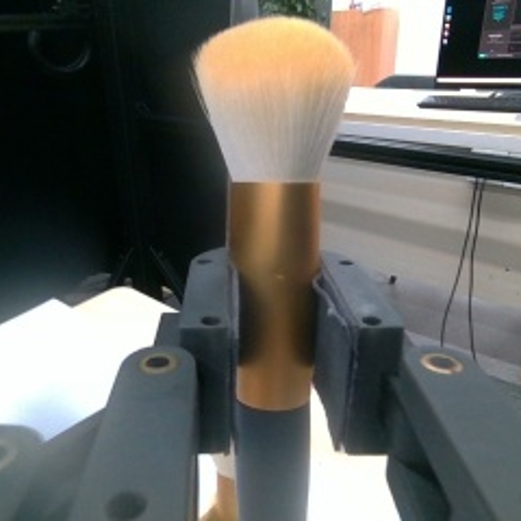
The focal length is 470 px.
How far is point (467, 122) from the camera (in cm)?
117.3
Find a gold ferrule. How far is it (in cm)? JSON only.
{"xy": [272, 237], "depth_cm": 8.8}
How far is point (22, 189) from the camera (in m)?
1.35
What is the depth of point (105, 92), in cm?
146.2
